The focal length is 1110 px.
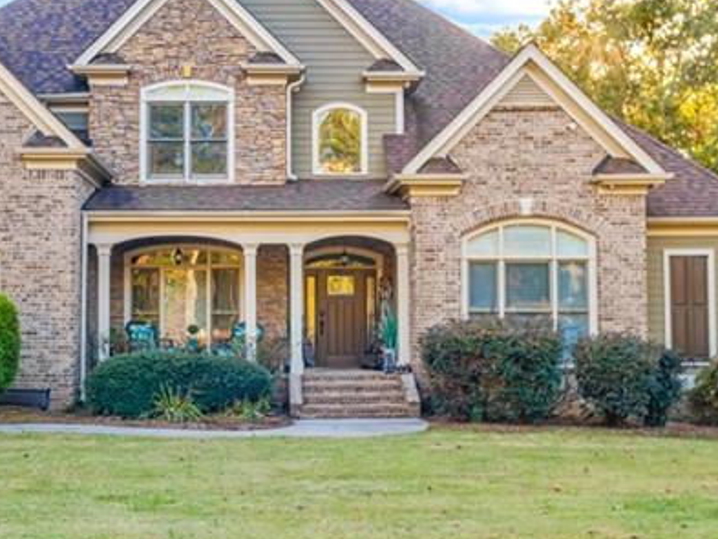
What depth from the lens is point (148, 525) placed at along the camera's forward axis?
7721 millimetres

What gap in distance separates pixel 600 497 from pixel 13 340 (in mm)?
10012

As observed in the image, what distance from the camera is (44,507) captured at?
27.6 ft

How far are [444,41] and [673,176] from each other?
6.11 metres

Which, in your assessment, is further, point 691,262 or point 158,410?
point 691,262

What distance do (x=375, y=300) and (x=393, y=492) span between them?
460 inches

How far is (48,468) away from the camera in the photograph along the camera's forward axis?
1049 centimetres

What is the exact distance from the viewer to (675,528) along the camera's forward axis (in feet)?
26.8

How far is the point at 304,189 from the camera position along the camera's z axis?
19617 millimetres

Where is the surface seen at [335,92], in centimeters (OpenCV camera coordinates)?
(-46, -330, 2056)

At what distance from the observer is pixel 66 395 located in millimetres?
17367

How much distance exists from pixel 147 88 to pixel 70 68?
140 centimetres

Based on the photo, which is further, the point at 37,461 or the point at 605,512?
the point at 37,461

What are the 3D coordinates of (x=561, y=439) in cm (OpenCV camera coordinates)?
(252, 213, 1447)

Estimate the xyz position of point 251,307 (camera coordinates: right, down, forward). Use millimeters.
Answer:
(-1849, 642, 18784)

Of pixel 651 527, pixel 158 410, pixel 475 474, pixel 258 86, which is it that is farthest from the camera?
pixel 258 86

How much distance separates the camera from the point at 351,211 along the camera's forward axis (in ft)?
61.3

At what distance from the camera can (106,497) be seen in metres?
8.87

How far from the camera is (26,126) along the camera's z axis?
17.5 m

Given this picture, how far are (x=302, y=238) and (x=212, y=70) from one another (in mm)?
3529

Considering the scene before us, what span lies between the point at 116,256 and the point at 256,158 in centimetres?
312

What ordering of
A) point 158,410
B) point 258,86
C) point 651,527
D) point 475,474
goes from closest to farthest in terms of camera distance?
point 651,527
point 475,474
point 158,410
point 258,86

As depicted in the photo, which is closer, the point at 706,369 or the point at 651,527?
the point at 651,527
